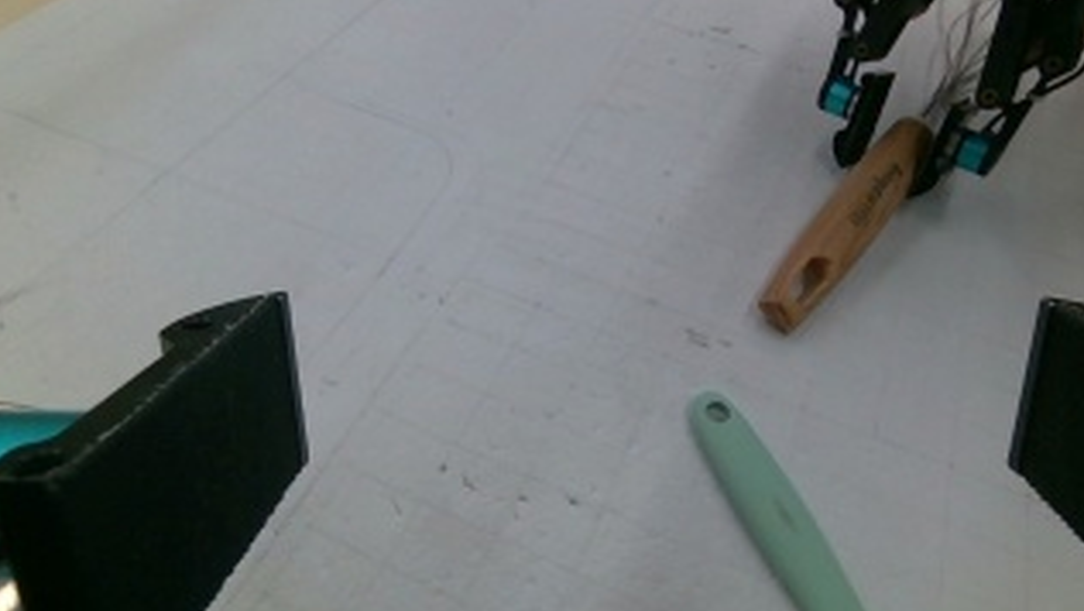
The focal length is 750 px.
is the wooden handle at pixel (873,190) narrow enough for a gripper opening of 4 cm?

Yes

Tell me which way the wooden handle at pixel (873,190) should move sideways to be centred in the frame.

Left

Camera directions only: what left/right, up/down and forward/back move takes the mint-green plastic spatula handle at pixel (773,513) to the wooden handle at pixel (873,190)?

Right by 5.8 cm, up by 10.2 cm, forward by 7.5 cm

